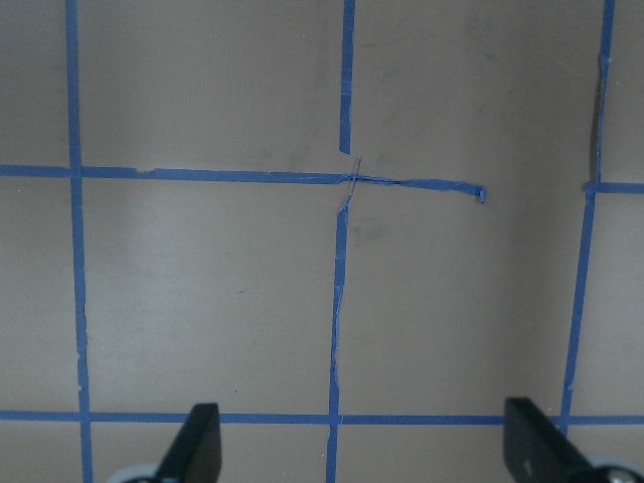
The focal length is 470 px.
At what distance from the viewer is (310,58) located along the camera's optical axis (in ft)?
1.369

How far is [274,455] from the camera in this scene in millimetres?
471

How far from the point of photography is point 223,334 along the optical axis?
1.480 feet

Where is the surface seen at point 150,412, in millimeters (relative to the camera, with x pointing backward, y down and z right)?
(-459, 166, -170)

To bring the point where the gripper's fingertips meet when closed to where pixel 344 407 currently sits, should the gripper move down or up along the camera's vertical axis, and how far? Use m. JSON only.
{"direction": "down", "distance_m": 0.106}

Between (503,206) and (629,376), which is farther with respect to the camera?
(629,376)

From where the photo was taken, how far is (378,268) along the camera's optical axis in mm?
447

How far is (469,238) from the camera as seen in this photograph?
0.447 metres

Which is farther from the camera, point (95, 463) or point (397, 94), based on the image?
point (95, 463)

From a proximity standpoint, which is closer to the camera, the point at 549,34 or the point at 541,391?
the point at 549,34

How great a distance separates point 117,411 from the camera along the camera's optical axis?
1.503ft

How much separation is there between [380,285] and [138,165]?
0.251m

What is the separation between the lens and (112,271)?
0.438 metres

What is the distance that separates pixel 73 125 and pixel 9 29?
96 mm

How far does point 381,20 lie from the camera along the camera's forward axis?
0.414 meters

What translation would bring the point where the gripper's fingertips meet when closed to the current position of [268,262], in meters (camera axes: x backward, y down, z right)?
(-0.282, -0.040, -0.064)

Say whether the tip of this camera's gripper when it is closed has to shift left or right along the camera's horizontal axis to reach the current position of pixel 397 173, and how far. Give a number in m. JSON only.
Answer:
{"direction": "right", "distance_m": 0.057}

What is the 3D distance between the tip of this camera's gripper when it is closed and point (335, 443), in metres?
0.343

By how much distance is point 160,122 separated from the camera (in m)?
0.420

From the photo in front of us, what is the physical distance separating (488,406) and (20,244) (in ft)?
1.569

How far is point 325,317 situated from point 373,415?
11.3cm

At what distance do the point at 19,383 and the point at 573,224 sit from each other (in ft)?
1.824

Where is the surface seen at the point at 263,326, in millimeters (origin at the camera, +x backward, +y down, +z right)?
(-451, 80, -58)

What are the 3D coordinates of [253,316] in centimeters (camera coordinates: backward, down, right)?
(-45.0, 7.0, -6.8)

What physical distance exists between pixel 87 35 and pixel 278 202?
22.1cm
